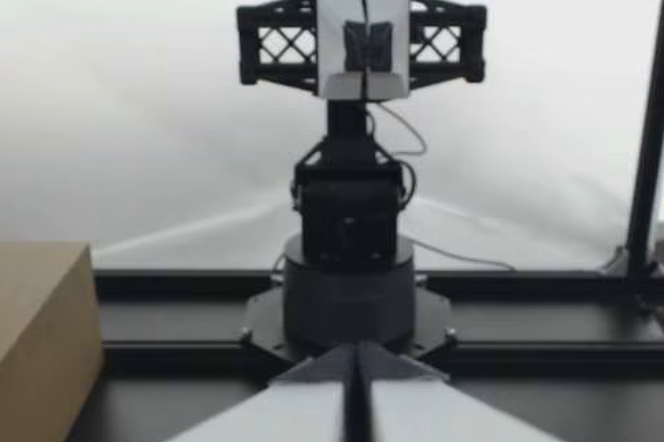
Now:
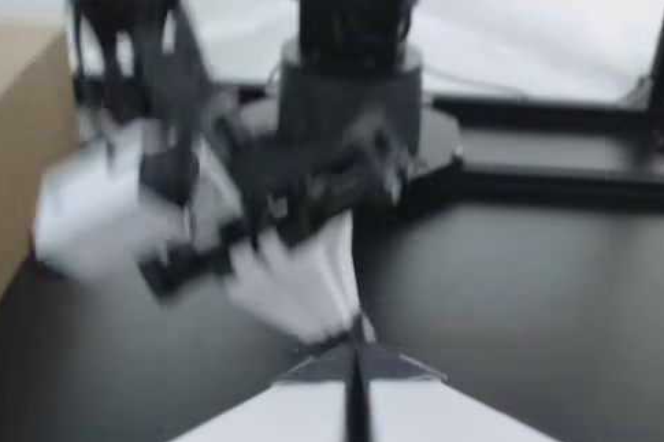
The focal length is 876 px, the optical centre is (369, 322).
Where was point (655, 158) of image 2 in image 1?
[637, 322]
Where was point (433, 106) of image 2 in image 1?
[427, 285]
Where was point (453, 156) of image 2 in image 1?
[447, 336]
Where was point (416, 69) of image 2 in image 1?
[409, 259]
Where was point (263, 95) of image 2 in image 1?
[267, 284]
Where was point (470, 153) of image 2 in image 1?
[463, 332]
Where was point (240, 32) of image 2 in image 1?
[247, 223]
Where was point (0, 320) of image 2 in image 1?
out of view
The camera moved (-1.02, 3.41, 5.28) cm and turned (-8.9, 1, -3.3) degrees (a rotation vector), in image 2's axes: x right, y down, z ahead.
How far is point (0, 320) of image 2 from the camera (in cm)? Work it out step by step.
Same point in image 1: out of view, so can't triangulate
Estimated depth: about 55.0 cm
